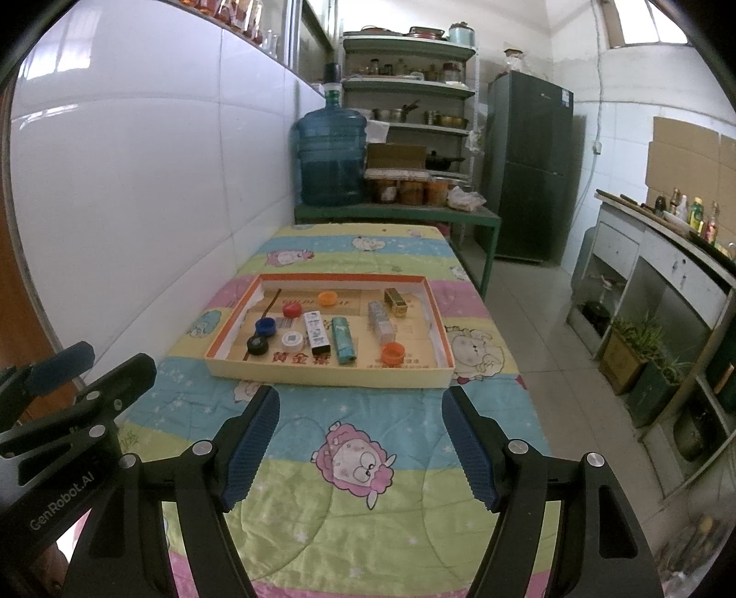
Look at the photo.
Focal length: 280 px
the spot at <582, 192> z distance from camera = 1564 mm
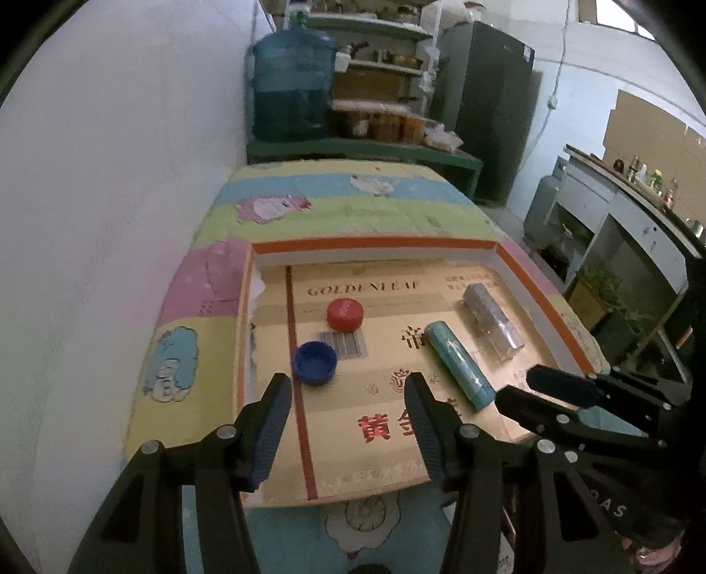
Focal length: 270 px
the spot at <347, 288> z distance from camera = 260 mm
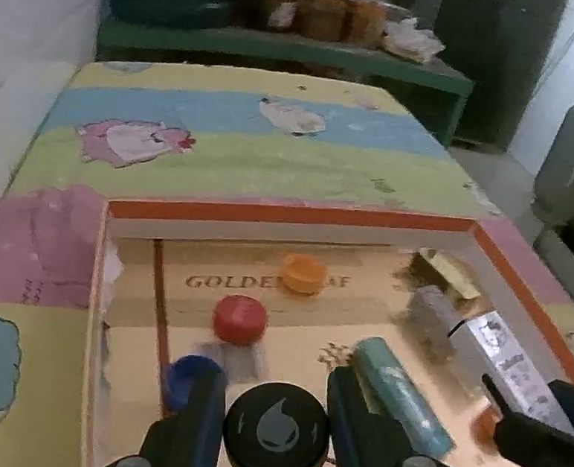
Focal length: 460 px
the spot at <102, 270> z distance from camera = 260 mm
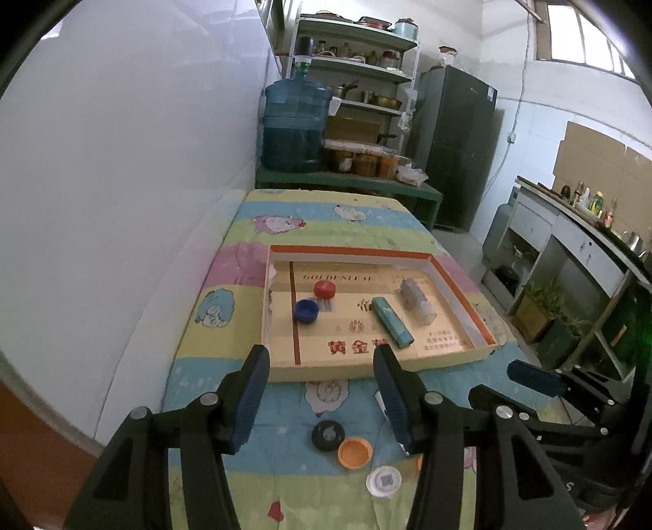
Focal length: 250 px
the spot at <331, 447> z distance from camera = 187 mm
